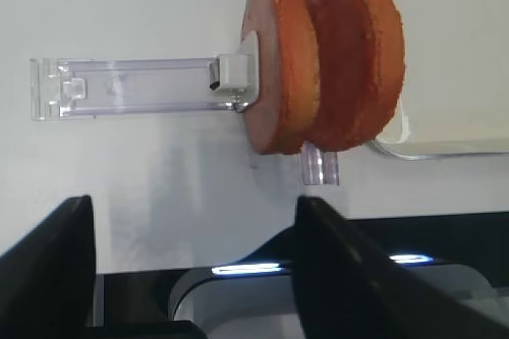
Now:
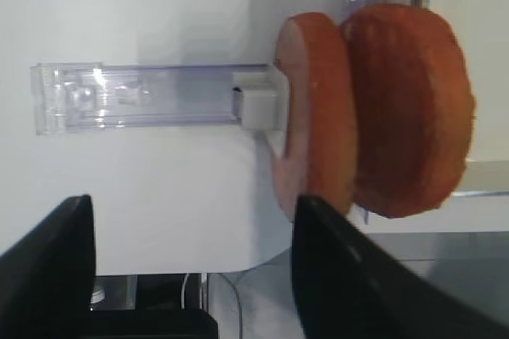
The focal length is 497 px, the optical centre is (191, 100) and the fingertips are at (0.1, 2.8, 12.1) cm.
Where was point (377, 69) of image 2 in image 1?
[328, 21]
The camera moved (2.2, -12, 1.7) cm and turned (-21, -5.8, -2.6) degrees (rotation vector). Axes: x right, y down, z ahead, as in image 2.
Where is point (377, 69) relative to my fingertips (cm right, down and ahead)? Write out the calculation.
Match in image 1: (328, 21)
Lens distortion: small
Without the rotation = (328, 21) rotated by (21, 5.8, 2.6) degrees = (417, -186)
Shift in y = -186 - 69 = -255 px
Pixels from centre = -186 - 100 = -286 px
Depth = (focal length · move down - pixels from centre · move ahead) / shift = (497 · (-12) - (-286) · 1.7) / (-255) = (-5964 - (-486.2)) / (-255) = -5477.8 / (-255) = 21.5 cm
Right of the camera = (x - centre x) · depth / focal length = (377 - 191) · 21.5 / 497 = 8.0 cm
Down from the camera = (y - centre y) · depth / focal length = (69 - 100) · 21.5 / 497 = -1.3 cm
From the fingertips = (right, down, depth) - fingertips = (8.0, -1.3, 21.5) - (0.1, 2.8, 12.1) = (7.9, -4.1, 9.4) cm
Is that point where the fingertips would close? no
